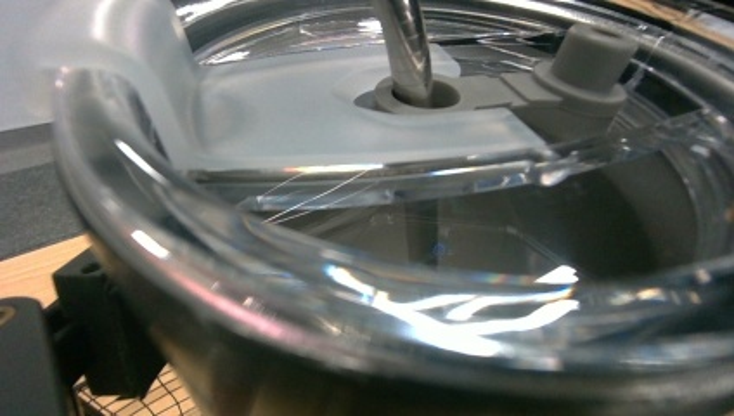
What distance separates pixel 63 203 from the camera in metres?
1.215

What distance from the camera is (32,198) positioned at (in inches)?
48.04

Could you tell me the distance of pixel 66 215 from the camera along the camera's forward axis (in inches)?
46.48

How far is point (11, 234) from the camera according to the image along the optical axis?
111.1cm

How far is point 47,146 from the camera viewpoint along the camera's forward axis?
1.411 metres

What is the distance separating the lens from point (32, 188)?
4.113 ft

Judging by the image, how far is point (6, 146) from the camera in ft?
4.399
